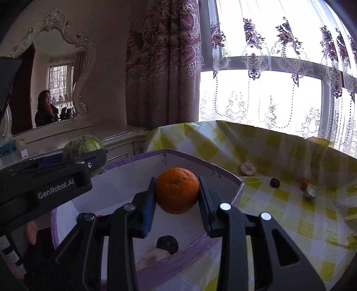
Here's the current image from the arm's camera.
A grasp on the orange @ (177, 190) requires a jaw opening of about 3.3 cm.
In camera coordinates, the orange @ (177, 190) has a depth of 9.5 cm.
